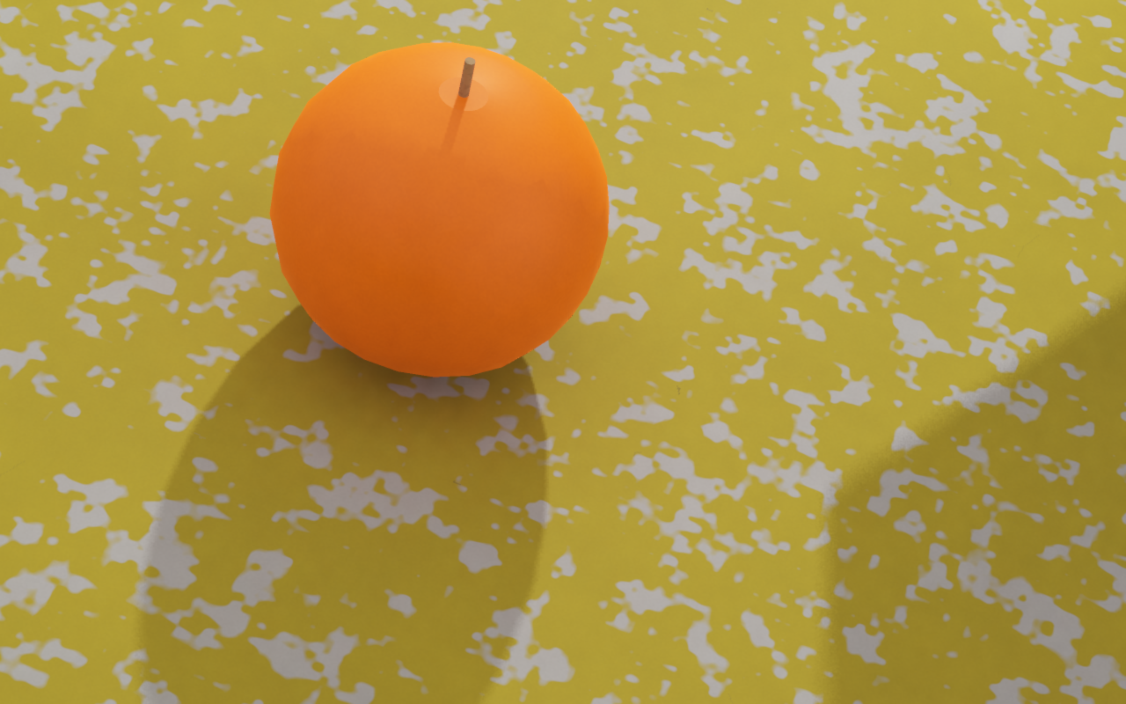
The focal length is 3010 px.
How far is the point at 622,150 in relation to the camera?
80.4 cm

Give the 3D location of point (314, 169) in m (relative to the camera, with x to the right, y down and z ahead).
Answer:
(-0.057, -0.042, 0.694)

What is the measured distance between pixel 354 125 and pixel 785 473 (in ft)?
0.450

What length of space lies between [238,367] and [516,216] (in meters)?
0.086

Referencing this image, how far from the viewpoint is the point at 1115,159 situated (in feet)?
2.746

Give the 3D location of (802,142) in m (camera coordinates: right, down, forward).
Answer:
(0.065, -0.057, 0.819)

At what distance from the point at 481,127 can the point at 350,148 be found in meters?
0.030

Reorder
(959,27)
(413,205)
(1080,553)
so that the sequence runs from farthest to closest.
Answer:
(959,27)
(1080,553)
(413,205)

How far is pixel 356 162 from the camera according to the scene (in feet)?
2.254

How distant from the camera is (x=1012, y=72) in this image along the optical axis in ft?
2.808

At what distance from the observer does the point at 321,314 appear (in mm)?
706

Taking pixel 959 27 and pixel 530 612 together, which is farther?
pixel 959 27

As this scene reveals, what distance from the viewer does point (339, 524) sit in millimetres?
697

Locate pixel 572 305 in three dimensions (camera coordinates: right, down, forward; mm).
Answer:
(2, -11, 712)

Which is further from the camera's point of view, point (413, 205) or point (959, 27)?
point (959, 27)

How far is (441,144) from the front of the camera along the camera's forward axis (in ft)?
2.247

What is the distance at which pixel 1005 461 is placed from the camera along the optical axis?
0.749 m

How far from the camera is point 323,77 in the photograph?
80.3 cm

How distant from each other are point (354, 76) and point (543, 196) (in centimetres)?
5.5

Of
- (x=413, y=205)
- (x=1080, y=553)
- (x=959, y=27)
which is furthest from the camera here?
(x=959, y=27)

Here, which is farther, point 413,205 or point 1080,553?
point 1080,553

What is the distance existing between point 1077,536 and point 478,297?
16.3 cm

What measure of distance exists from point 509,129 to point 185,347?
0.100 metres
